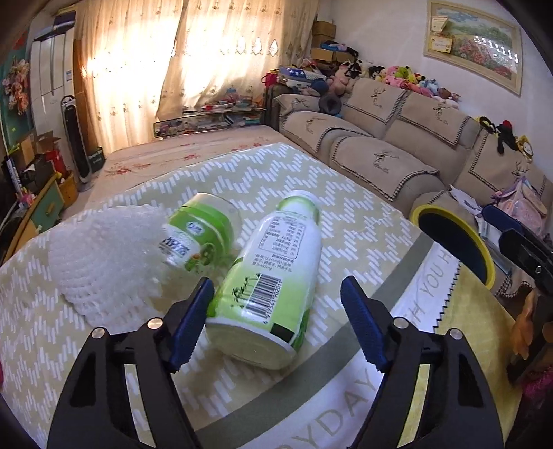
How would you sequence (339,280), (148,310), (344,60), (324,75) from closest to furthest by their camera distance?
(148,310), (339,280), (344,60), (324,75)

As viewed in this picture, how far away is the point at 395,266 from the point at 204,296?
0.604 ft

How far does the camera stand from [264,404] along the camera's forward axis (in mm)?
96

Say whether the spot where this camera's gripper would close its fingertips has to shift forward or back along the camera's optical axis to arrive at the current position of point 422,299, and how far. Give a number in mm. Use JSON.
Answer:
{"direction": "forward", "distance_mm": 29}

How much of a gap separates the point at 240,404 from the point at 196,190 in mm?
209

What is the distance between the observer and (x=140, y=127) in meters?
1.93

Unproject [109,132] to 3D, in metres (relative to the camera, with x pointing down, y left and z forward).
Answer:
(-1.111, 1.915, 1.727)

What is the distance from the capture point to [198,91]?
2.05m

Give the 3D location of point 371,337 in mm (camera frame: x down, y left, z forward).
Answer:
(43, -38, 69)

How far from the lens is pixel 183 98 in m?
2.01

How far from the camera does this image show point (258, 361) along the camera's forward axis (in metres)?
0.10

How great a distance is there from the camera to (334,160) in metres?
1.40

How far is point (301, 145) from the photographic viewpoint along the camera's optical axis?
175.7 cm

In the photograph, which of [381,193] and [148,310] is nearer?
[148,310]

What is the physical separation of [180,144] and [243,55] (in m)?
1.41

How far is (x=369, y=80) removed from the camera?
1.60 m

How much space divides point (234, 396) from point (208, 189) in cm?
20.4

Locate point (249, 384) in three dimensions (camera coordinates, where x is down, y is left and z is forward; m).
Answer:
(0.097, 0.016, 0.105)

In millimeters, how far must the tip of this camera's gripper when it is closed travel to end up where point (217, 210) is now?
67

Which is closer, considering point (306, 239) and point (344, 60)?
point (306, 239)

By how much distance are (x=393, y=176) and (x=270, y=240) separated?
115.7 cm

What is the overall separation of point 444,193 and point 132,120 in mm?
2921

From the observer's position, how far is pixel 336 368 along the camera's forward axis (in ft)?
0.38

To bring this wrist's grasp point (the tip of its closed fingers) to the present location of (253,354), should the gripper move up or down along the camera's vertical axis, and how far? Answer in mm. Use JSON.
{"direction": "down", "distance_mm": 32}

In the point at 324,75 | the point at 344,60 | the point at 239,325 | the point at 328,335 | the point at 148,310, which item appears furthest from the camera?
the point at 324,75

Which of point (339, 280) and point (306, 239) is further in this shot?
point (339, 280)

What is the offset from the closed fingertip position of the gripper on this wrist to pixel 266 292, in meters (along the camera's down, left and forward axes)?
(-0.005, 0.003, -0.034)
